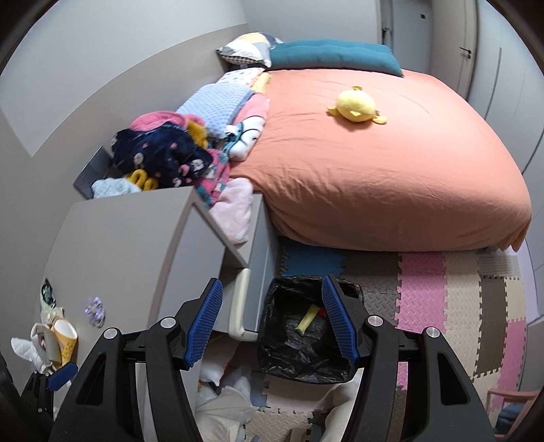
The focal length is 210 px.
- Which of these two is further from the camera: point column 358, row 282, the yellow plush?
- Probably point column 358, row 282.
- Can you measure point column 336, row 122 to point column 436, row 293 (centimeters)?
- Estimated: 95.1 centimetres.
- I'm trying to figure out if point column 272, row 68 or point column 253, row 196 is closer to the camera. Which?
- I'd say point column 253, row 196.
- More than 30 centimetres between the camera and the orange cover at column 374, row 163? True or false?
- True
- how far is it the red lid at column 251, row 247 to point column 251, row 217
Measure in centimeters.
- This image doesn't seem to have a red lid in it.
